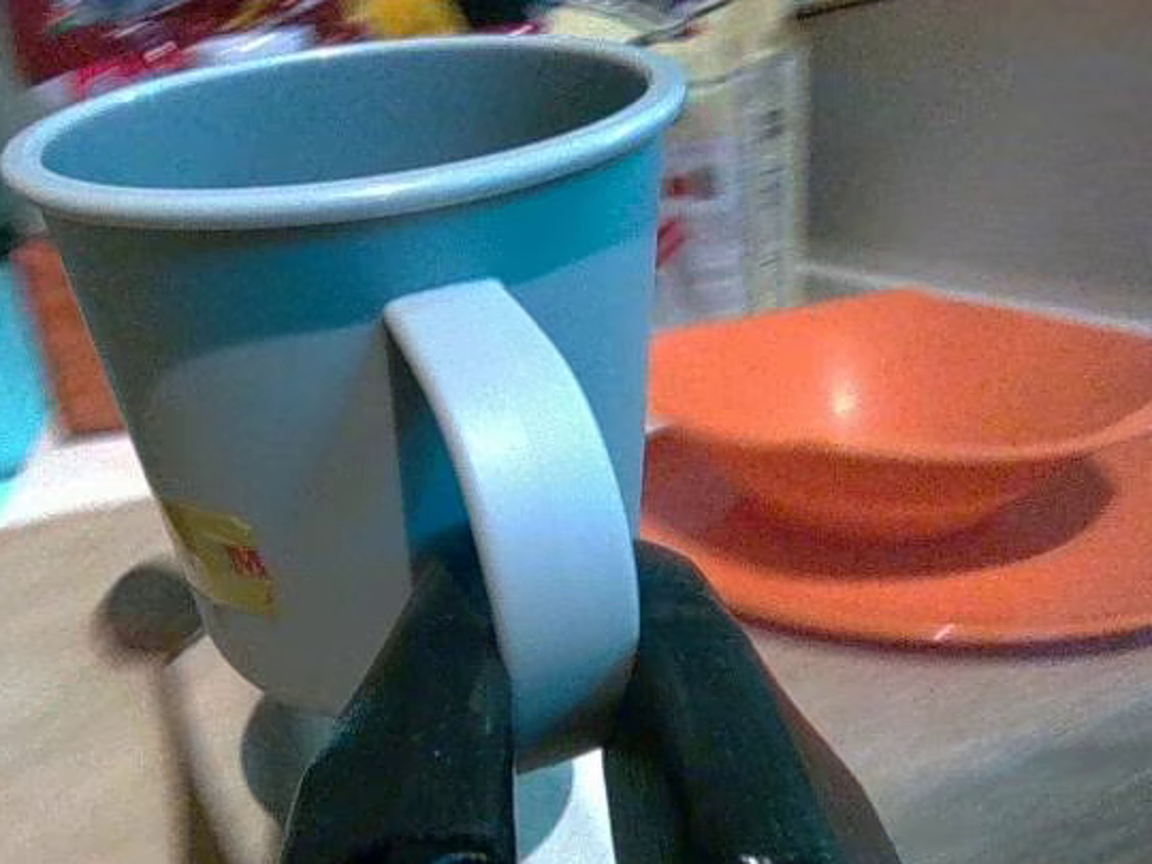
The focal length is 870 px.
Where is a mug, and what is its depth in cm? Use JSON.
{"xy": [363, 265], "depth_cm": 8.7}
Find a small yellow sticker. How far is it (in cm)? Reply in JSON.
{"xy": [216, 545], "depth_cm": 12.4}
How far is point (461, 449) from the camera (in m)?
0.073
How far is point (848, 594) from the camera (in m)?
0.277
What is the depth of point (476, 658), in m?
0.071
